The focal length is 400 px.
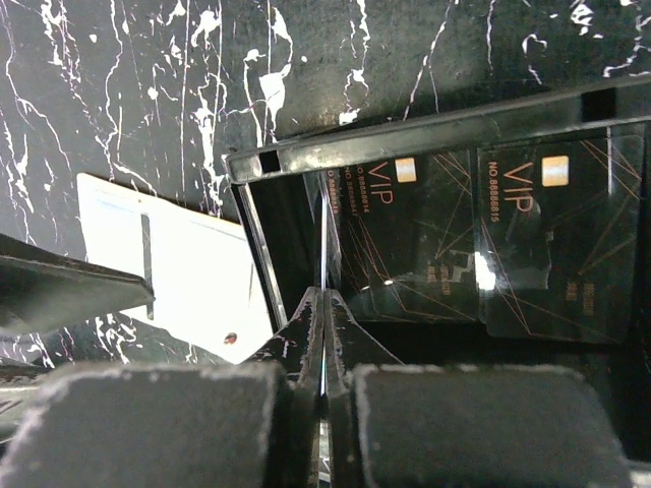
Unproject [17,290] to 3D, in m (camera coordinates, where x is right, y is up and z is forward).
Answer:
(-0.132, -0.018, 0.167)

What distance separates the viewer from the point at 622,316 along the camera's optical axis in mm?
160

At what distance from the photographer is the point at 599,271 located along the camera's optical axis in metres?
0.157

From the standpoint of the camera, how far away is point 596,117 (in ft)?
0.297

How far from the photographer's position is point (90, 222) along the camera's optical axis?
0.959 ft

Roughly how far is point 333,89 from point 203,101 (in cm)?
7.7

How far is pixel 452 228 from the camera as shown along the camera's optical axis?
0.179m

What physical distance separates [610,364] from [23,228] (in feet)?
1.347

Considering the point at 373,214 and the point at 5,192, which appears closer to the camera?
the point at 373,214

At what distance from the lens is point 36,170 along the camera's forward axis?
294 millimetres

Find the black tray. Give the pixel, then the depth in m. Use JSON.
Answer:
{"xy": [407, 130], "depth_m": 0.108}

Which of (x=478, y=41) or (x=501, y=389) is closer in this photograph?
(x=501, y=389)

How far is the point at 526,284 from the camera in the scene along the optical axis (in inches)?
6.71

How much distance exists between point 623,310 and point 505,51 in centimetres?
11.5

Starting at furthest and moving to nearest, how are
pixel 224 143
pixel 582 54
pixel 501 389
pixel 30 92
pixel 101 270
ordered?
1. pixel 30 92
2. pixel 224 143
3. pixel 101 270
4. pixel 582 54
5. pixel 501 389

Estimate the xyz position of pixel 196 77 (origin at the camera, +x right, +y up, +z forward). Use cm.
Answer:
(-7.2, 9.3, 21.5)

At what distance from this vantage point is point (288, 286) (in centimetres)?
20.0

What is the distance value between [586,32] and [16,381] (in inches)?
9.28
